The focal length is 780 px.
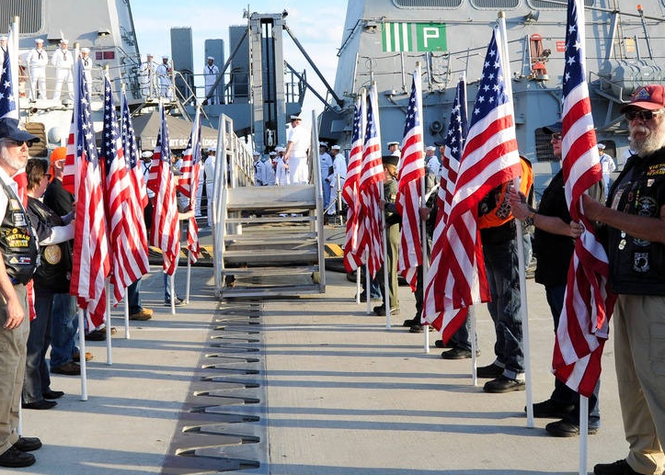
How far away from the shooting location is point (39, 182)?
593 cm

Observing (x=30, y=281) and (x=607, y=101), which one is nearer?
(x=30, y=281)

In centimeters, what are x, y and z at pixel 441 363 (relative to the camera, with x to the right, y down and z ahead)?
(99, 115, 711)

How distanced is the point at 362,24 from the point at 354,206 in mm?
11957

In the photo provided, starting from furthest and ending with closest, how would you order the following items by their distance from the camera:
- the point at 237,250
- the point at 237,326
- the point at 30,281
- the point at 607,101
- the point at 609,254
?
the point at 607,101 > the point at 237,250 > the point at 237,326 > the point at 30,281 > the point at 609,254

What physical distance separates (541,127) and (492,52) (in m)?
13.5

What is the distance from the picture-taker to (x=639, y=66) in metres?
18.0

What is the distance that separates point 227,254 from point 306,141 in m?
7.22

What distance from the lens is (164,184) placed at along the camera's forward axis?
10200 millimetres

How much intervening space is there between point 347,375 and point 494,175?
2.25 m

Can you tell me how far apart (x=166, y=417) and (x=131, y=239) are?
2203 millimetres

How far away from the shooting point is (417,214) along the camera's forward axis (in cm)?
839

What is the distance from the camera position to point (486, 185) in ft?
18.1

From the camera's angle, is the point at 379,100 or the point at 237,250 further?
the point at 379,100

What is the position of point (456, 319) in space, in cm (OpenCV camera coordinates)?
(100, 66, 626)

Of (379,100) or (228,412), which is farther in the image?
(379,100)

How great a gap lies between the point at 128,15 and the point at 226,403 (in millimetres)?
23766

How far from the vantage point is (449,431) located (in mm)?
5000

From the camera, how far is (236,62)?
2655 centimetres

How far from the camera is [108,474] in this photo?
13.8ft

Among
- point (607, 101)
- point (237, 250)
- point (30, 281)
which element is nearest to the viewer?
point (30, 281)

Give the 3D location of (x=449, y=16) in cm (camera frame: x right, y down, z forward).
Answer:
(317, -600, 2141)

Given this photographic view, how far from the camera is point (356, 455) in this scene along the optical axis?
4.52m
